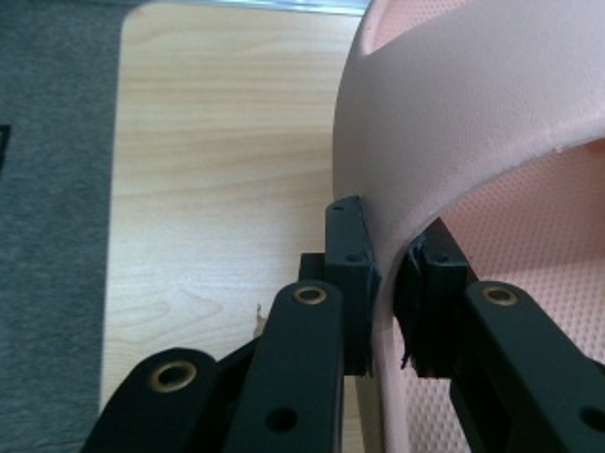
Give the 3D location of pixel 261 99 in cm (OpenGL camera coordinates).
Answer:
(-2.5, 7.9, -25.8)

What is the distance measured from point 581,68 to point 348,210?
5.5cm

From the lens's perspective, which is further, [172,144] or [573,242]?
[172,144]

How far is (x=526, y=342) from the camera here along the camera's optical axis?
59mm

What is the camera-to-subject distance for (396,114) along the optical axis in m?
0.09

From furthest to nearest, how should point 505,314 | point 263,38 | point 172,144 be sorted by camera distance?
point 263,38 → point 172,144 → point 505,314

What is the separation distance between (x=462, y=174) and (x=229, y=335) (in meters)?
0.17

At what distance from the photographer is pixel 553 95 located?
72 mm

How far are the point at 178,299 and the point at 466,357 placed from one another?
0.17 meters

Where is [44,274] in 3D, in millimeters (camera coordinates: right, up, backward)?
(-502, -94, -841)

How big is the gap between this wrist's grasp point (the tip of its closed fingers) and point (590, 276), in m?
0.11

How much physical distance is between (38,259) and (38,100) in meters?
0.36

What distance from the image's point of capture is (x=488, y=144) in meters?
0.07

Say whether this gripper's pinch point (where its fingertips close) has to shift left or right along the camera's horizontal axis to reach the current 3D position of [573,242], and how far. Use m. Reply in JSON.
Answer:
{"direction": "right", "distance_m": 0.095}

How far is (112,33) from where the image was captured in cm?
102.1

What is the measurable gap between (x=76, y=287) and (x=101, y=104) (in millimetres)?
413

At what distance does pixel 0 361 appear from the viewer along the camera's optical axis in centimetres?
79.3

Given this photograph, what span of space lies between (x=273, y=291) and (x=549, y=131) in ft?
0.56

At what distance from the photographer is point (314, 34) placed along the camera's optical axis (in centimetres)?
27.9

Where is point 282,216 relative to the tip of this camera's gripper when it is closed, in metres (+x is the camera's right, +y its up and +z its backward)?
(-0.030, 0.008, -0.125)

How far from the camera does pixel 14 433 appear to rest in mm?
764

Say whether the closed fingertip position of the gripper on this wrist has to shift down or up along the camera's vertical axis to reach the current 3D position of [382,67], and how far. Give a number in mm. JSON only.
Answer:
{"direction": "up", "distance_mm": 42}

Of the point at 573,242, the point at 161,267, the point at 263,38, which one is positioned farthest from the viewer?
the point at 263,38

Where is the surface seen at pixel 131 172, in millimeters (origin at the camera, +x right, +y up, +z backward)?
(-93, 30, -233)

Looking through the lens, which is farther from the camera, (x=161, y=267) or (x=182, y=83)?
(x=182, y=83)

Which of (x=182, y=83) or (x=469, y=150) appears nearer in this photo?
(x=469, y=150)

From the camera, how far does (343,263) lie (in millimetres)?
79
